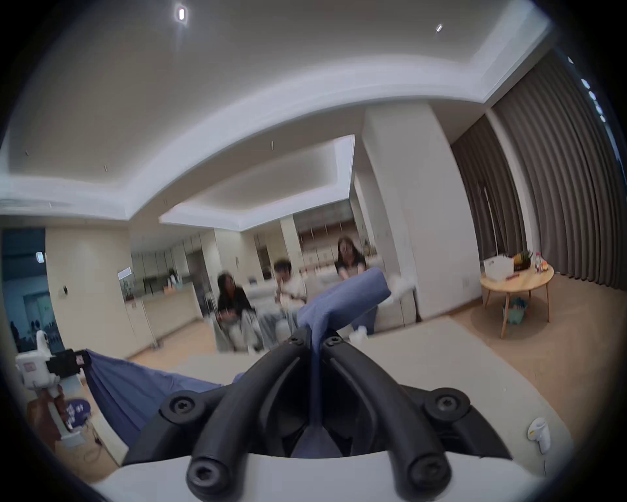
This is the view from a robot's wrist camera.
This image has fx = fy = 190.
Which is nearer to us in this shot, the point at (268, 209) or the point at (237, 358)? Measured from the camera, the closer of the point at (268, 209) and the point at (237, 358) is the point at (237, 358).
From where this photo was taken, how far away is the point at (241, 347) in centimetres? The depth of the point at (241, 347) is 210 centimetres.
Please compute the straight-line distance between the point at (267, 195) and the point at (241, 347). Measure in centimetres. The 3D distance between the point at (267, 195) and the point at (241, 347) comes to 383 centimetres.
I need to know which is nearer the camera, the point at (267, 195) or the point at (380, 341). Comparing the point at (267, 195) with the point at (380, 341), the nearer to the camera is the point at (380, 341).
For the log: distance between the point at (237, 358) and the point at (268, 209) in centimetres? The Euclidean distance from the point at (237, 358) to the point at (268, 209) measures 520 centimetres.
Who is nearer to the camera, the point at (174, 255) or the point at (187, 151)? Looking at the point at (174, 255) and the point at (187, 151), the camera sits closer to the point at (187, 151).
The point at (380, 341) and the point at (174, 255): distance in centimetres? The point at (174, 255) lies at a distance from the point at (380, 341) of about 673 centimetres.
